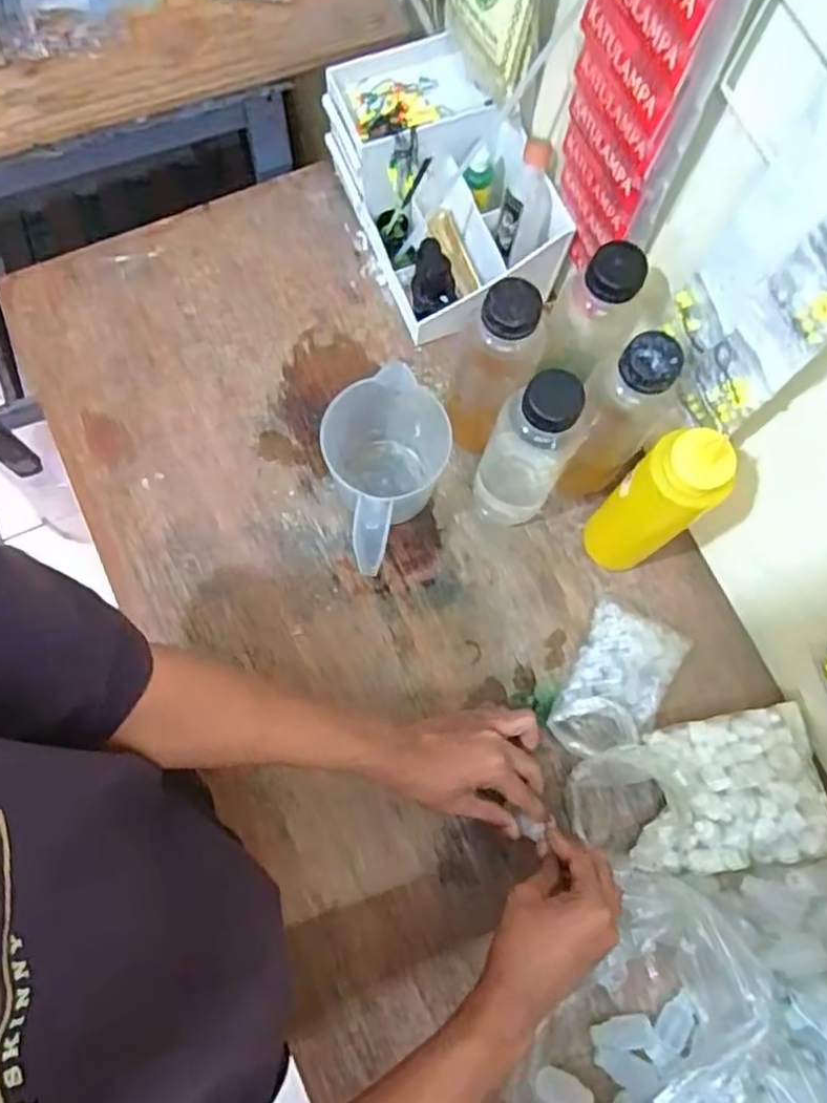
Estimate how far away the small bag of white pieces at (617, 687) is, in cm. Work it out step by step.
Edges: (646, 617), (584, 756)
True size ≈ 13.0 cm
Apparent size = √((646 - 584)² + (756 - 617)²) = 152 px
Focal length ≈ 720 px
Distance from the camera = focal length × true size / apparent size = 720 × 13.0 / 152 = 61.6 cm
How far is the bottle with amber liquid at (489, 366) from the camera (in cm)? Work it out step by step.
Edges: (529, 281), (462, 450)
True size ≈ 14.6 cm
Apparent size = √((529 - 462)² + (450 - 281)²) = 182 px
Distance from the camera = focal length × true size / apparent size = 720 × 14.6 / 182 = 57.8 cm
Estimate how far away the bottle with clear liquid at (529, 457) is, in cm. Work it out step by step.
Edges: (568, 372), (490, 520)
True size ≈ 13.3 cm
Apparent size = √((568 - 490)² + (520 - 372)²) = 167 px
Distance from the camera = focal length × true size / apparent size = 720 × 13.3 / 167 = 57.3 cm
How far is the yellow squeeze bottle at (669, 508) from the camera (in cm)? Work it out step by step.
Edges: (594, 564), (725, 435)
True size ≈ 14.4 cm
Apparent size = √((725 - 594)² + (564 - 435)²) = 184 px
Distance from the camera = focal length × true size / apparent size = 720 × 14.4 / 184 = 56.3 cm
